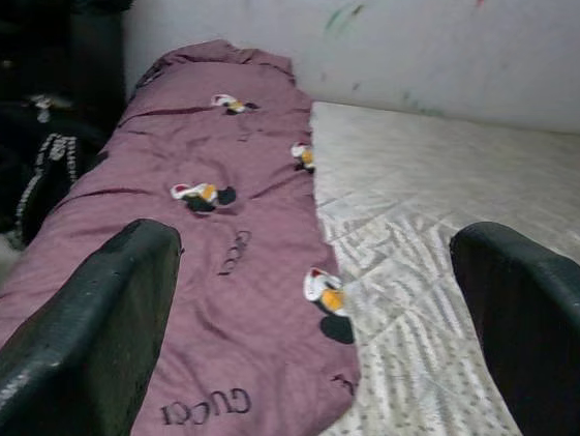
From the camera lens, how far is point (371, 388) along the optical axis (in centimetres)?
52.7

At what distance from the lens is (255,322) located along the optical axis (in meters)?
0.56

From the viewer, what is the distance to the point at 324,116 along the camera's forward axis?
1.32 metres

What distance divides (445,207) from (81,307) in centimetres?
95.5

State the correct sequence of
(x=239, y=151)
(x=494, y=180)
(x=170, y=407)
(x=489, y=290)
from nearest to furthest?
(x=489, y=290) → (x=170, y=407) → (x=239, y=151) → (x=494, y=180)

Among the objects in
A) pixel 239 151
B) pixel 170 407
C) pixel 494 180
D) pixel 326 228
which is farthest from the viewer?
pixel 494 180

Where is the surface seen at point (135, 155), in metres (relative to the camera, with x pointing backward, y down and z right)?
(-0.885, -0.131, -0.326)

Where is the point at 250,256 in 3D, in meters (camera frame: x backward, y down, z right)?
(-0.657, 0.059, -0.061)

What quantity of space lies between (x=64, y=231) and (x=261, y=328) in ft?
1.19

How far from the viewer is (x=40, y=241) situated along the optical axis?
653 mm

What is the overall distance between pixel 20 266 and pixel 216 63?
87.8 cm

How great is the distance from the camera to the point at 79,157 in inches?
42.98

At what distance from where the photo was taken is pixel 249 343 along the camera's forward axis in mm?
517

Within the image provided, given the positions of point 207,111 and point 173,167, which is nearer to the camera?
point 173,167

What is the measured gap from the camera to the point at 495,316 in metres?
0.09

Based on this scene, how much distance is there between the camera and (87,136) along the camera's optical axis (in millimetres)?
1085

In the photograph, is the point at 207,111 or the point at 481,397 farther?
the point at 207,111

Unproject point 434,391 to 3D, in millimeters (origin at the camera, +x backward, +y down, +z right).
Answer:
(-536, 218, 182)

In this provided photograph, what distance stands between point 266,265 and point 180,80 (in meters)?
0.76

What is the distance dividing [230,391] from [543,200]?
3.134 ft

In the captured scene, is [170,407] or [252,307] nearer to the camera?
[170,407]

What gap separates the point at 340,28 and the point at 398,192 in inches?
26.68

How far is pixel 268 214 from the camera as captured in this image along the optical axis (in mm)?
762
